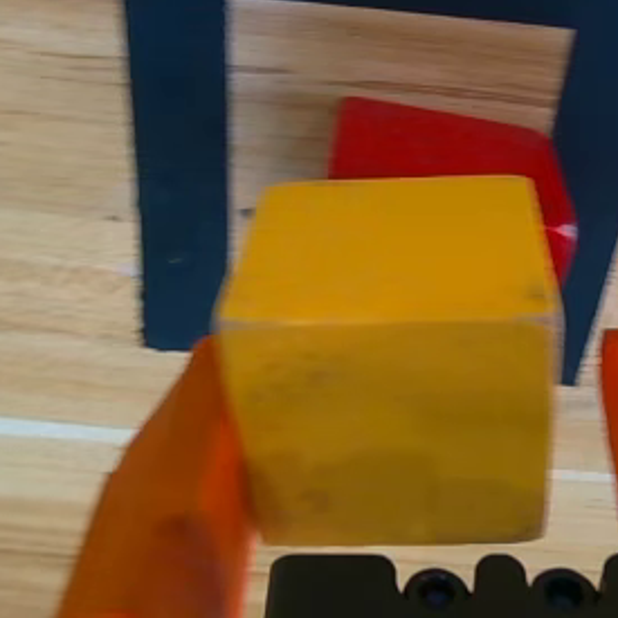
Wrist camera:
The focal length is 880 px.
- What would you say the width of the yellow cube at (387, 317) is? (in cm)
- 4.0 cm
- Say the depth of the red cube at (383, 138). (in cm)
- 15.9 cm
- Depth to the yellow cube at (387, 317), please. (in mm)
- 103 mm
